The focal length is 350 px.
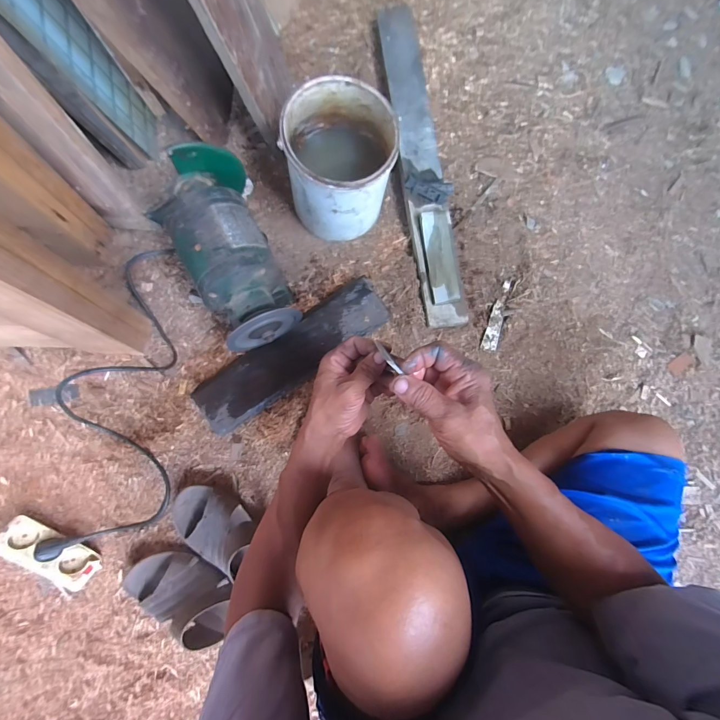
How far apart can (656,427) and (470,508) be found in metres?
0.303

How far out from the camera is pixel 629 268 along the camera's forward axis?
0.730 metres

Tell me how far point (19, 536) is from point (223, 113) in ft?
2.795

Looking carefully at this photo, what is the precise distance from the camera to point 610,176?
767 mm

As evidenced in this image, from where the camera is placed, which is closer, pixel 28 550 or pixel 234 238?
pixel 234 238

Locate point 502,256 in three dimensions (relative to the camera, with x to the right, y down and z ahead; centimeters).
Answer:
(29.4, -21.1, 72.9)

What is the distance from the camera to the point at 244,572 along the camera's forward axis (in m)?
0.379

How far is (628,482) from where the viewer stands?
47.0 cm

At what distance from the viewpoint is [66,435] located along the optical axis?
2.098 ft

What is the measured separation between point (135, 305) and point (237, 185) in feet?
0.970

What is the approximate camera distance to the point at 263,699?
25.7 cm

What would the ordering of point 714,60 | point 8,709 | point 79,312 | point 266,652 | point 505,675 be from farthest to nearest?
point 714,60 → point 8,709 → point 79,312 → point 266,652 → point 505,675

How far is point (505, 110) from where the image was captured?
0.779m

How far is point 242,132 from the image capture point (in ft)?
2.353

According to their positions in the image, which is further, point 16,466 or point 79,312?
point 16,466

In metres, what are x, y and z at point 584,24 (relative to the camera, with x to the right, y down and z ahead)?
(0.509, -0.757, 0.827)

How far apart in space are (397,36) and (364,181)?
43.7 centimetres

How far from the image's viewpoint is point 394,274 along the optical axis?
699mm

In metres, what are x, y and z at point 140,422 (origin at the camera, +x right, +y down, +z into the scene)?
(-0.406, 0.119, 0.650)

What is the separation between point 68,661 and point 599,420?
1.000 meters

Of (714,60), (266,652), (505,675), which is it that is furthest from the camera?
(714,60)

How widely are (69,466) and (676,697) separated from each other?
85.9cm

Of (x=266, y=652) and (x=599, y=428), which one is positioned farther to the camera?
(x=599, y=428)
